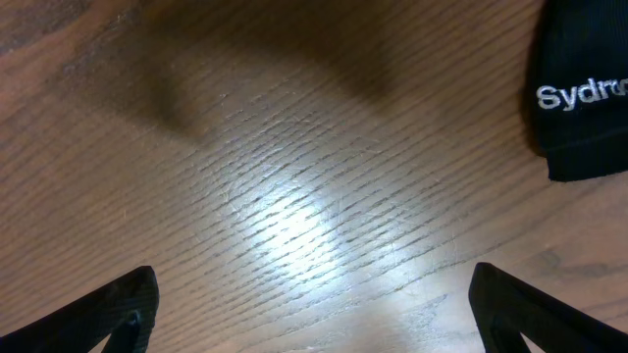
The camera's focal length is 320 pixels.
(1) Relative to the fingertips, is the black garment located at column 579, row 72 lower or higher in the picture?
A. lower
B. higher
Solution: B. higher
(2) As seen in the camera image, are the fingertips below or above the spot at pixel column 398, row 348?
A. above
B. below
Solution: A. above
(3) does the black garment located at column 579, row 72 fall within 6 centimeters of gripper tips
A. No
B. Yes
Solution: A. No
